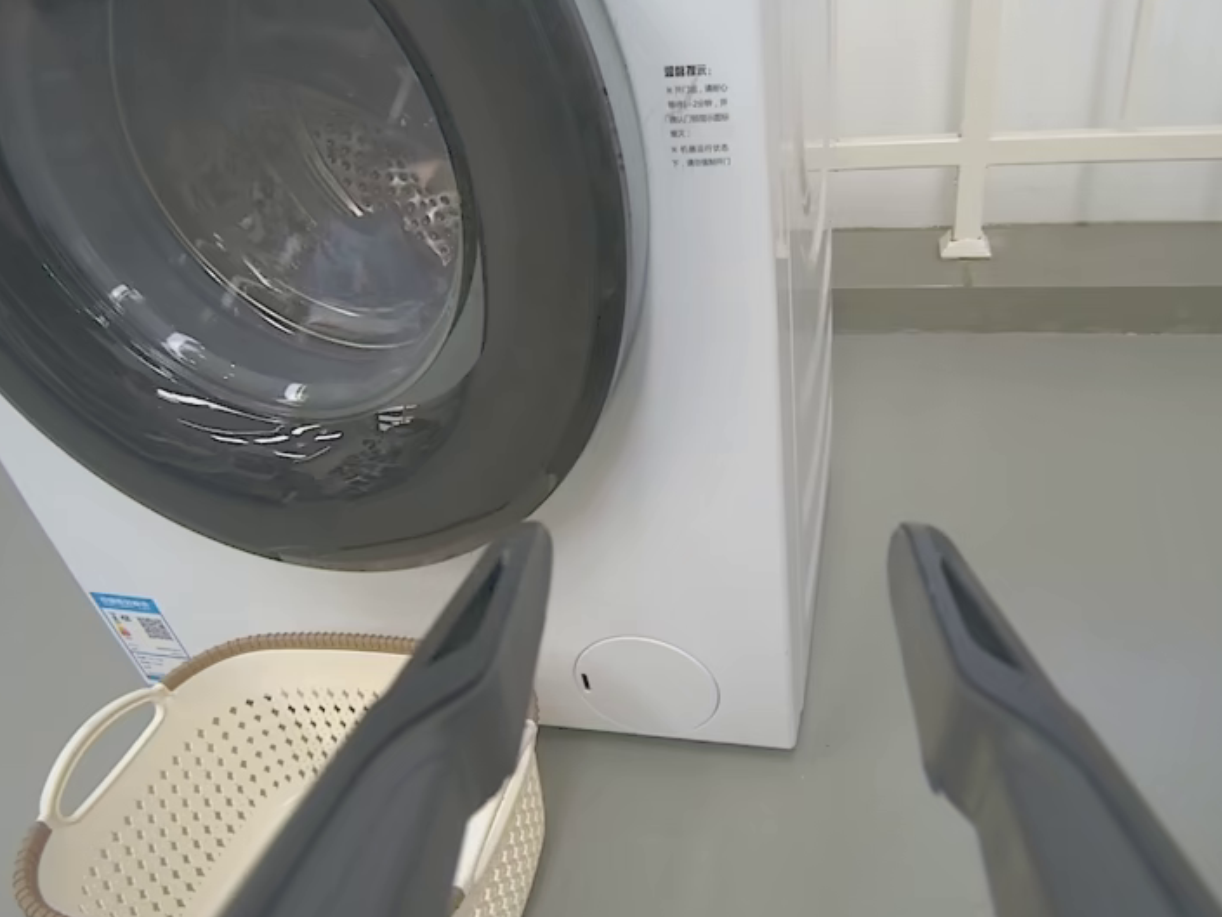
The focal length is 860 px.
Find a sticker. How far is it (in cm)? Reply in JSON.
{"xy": [696, 96], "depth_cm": 36.8}
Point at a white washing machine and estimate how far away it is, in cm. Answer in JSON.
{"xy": [264, 249], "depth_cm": 53.7}
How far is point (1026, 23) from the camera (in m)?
1.054
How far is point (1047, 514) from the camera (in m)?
0.803
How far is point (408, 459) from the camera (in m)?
0.473
